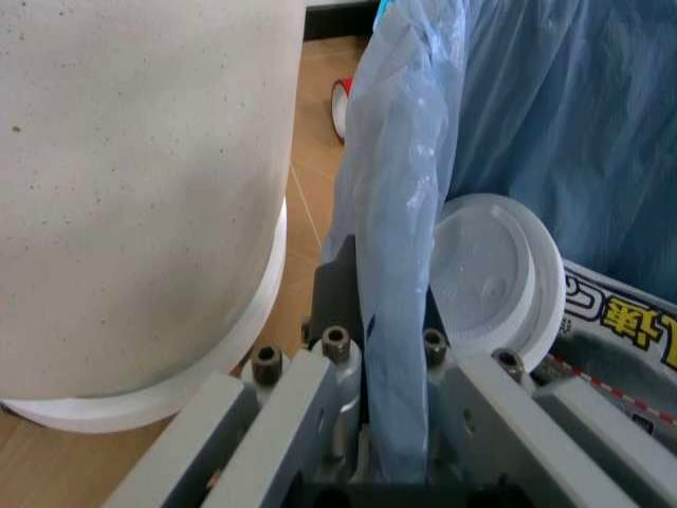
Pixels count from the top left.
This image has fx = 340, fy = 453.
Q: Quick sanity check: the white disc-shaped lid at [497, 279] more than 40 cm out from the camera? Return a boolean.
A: false
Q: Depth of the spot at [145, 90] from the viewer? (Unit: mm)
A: 144 mm
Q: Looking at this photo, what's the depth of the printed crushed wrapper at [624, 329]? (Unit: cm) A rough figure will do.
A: 15 cm
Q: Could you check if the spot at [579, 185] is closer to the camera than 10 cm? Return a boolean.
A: false
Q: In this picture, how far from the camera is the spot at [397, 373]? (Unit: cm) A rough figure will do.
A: 9 cm
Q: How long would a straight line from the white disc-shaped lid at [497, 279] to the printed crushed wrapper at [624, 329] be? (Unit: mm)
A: 54 mm
